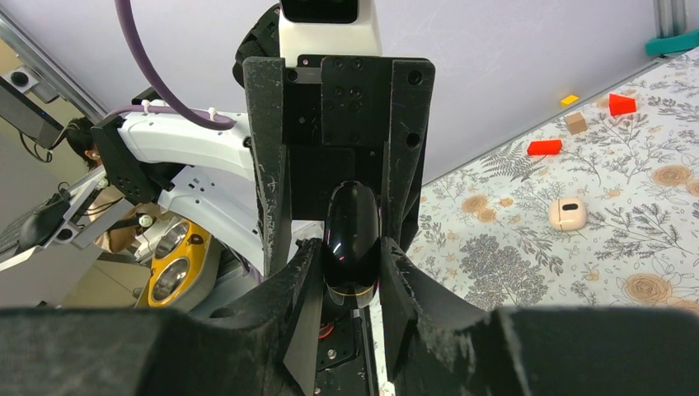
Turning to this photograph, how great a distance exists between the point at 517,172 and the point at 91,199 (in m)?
0.751

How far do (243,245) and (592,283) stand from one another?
1.462 ft

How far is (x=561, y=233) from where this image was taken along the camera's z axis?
489 millimetres

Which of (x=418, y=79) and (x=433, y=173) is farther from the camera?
(x=433, y=173)

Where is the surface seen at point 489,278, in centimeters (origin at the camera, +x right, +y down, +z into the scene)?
(19.2, 10.7, 50.0)

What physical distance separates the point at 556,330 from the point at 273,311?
0.056m

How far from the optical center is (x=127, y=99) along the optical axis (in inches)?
27.46

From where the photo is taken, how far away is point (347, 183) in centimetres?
15.4

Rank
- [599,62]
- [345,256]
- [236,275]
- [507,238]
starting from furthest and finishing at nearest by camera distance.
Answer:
[236,275] > [599,62] > [507,238] > [345,256]

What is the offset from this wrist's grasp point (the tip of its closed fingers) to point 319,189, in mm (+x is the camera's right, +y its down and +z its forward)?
(-20, -26, 69)

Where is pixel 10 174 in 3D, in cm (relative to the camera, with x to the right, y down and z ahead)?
(-81.9, -6.6, 84.4)

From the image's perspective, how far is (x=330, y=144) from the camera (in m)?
0.207

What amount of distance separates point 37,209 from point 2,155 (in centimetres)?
41.4

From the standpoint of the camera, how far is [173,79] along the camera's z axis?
0.679 meters

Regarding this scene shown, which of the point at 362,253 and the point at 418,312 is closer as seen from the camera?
the point at 418,312

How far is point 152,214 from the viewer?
4.468 feet

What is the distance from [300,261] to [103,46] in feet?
2.460

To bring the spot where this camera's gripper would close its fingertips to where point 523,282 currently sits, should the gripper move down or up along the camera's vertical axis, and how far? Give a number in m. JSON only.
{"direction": "down", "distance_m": 0.088}

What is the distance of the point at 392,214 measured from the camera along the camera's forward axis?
180 mm

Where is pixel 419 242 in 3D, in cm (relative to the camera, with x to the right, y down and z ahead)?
(11.8, 7.1, 63.1)

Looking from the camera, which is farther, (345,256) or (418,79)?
(418,79)

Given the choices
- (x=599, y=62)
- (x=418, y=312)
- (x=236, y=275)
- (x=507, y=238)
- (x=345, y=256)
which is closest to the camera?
(x=418, y=312)

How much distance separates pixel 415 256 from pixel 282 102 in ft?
1.541

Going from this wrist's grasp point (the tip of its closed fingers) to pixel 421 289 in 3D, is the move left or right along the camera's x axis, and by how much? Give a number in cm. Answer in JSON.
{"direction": "right", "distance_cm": 1.8}

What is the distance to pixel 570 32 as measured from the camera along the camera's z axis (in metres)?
0.680

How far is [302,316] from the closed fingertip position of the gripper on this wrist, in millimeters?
66

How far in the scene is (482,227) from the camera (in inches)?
22.73
